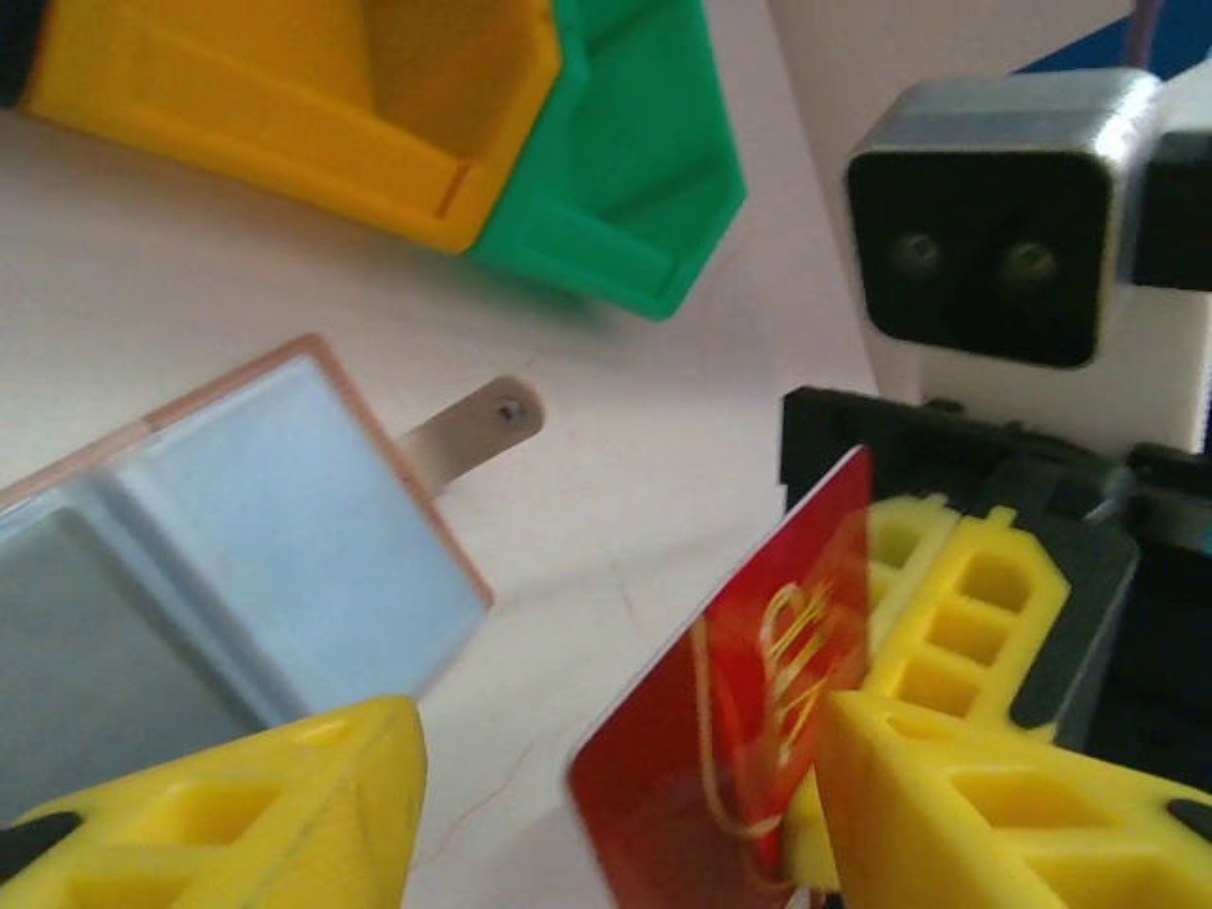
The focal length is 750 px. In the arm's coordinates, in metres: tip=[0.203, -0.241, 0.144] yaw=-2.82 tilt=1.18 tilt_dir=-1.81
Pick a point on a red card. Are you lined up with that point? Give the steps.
Red card: pixel (684, 781)
Going straight down, the gripper lands at: (619, 730)
Offset right in the picture ~ -0.006 m, ignoring height (the point only appears right of the landing spot because of the viewpoint)
Offset up in the picture ~ -0.006 m
Picture right, in the arm's axes = (cos(yaw), sin(yaw)) = (cos(-2.82), sin(-2.82)) = (-0.949, -0.316)
Picture up, in the arm's axes = (-sin(yaw), cos(yaw)) = (0.316, -0.949)
Move = offset right * picture right + offset up * picture up = -0.006 * (-0.949, -0.316) + (-0.006) * (0.316, -0.949) = (0.004, 0.008) m
Target = tip + move = (0.203, -0.241) + (0.004, 0.008) = (0.207, -0.233) m
Distance to move = sqrt(0.004**2 + 0.008**2) = 0.009 m
Lined up (within 0.02 m)? 0.009 < 0.02, so yes
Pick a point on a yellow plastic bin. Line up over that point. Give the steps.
Yellow plastic bin: pixel (413, 105)
Going straight down, the gripper lands at: (619, 730)
Offset right in the picture ~ 0.018 m, ignoring height (the point only appears left of the landing spot because of the viewpoint)
Offset up in the picture ~ 0.207 m
Picture right, in the arm's axes = (cos(yaw), sin(yaw)) = (cos(-2.82), sin(-2.82)) = (-0.949, -0.316)
Picture up, in the arm's axes = (-sin(yaw), cos(yaw)) = (0.316, -0.949)
Move = offset right * picture right + offset up * picture up = 0.018 * (-0.949, -0.316) + 0.207 * (0.316, -0.949) = (0.048, -0.202) m
Target = tip + move = (0.203, -0.241) + (0.048, -0.202) = (0.251, -0.443) m
Distance to move = sqrt(0.048**2 + (-0.202)**2) = 0.208 m
Lined up before the move (within 0.02 m)? 0.208 >= 0.02, so no
